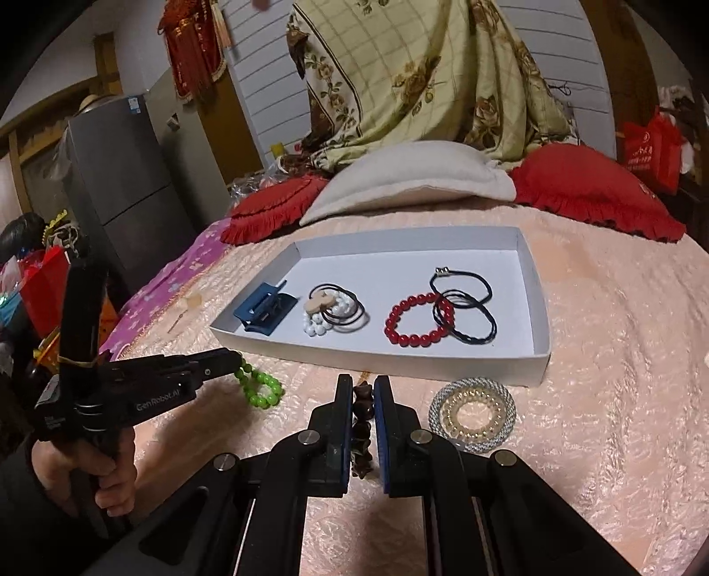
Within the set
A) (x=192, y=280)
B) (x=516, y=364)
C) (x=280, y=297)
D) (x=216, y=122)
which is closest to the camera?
(x=516, y=364)

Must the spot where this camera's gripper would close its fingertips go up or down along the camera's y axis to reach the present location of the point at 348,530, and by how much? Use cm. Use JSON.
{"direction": "down", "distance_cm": 9.2}

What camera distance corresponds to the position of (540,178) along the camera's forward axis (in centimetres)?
38.5

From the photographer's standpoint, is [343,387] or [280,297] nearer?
[343,387]

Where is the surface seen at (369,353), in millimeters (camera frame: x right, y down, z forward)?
(9, 28, 198)

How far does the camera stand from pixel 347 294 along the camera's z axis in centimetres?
29.2

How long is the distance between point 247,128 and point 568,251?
154.7 cm

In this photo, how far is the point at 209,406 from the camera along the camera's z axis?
0.237 m

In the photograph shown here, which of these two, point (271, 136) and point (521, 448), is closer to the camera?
point (521, 448)

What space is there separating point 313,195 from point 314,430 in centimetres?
61.3

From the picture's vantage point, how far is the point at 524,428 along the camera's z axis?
144 millimetres

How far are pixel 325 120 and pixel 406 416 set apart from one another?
120.2 cm

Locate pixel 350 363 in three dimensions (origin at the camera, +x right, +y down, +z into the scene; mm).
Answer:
(-5, 40, 220)

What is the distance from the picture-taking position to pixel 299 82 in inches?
36.87

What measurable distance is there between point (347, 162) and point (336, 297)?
77.6cm

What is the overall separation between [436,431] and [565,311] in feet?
0.552

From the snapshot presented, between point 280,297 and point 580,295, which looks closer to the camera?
point 580,295

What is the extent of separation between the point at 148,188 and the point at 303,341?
1.572 metres

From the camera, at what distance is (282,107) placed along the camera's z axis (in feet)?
3.455

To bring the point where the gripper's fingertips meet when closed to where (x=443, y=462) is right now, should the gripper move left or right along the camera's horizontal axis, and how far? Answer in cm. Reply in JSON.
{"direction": "right", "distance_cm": 2.2}

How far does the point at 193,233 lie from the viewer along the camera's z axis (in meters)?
1.465

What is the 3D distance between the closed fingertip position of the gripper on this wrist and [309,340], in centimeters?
15.4

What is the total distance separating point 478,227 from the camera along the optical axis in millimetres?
308

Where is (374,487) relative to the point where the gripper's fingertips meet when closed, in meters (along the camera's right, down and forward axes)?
(0.010, 0.071, 0.017)

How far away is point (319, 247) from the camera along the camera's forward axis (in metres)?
0.422

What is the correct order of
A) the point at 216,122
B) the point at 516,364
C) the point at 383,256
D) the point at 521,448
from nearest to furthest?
1. the point at 521,448
2. the point at 516,364
3. the point at 383,256
4. the point at 216,122

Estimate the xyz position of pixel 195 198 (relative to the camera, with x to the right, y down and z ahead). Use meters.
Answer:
(-1.166, -0.844, 1.602)
